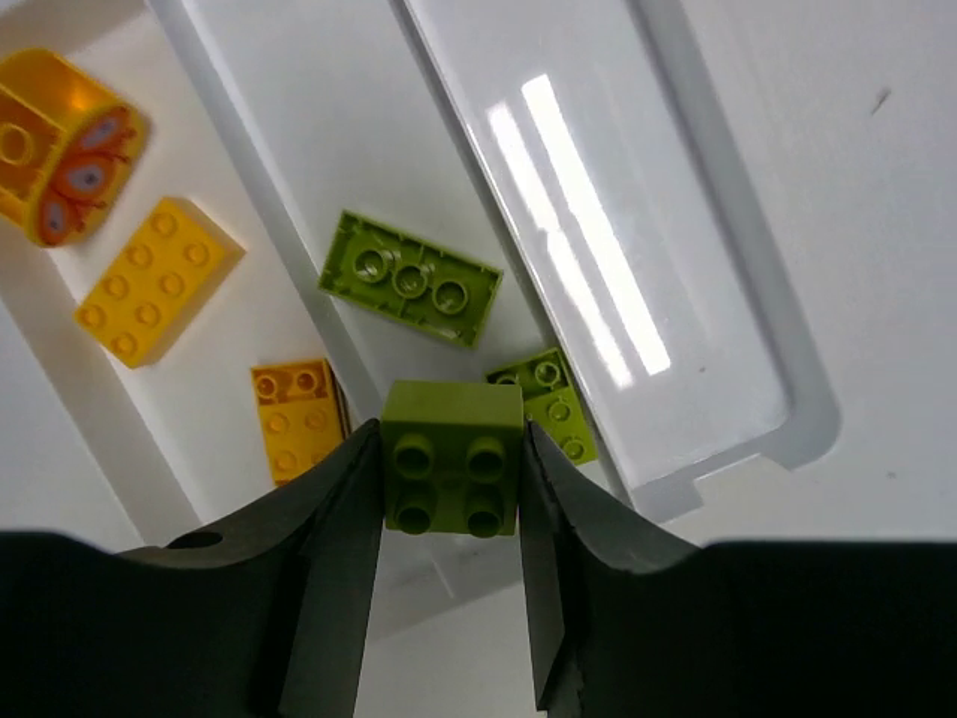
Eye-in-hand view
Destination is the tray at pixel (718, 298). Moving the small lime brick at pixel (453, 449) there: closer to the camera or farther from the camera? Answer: Farther.
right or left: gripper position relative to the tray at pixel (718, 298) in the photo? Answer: Left.
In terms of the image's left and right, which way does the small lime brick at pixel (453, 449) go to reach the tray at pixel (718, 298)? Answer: Right.
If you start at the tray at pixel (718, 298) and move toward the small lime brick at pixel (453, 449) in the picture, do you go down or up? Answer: Down.
